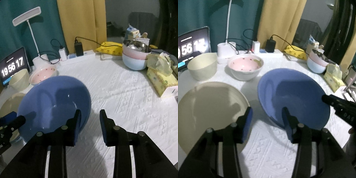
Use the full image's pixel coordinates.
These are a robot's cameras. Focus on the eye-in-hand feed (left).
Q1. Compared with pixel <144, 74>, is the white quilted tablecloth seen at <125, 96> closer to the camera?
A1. yes

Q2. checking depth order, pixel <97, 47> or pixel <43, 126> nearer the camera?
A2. pixel <43, 126>

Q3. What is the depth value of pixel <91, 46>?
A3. 43.3 cm

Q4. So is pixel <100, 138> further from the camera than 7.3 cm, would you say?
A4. yes

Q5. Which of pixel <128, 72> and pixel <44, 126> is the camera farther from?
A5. pixel <128, 72>

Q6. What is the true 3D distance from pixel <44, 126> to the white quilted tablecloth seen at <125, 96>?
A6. 23.9 cm

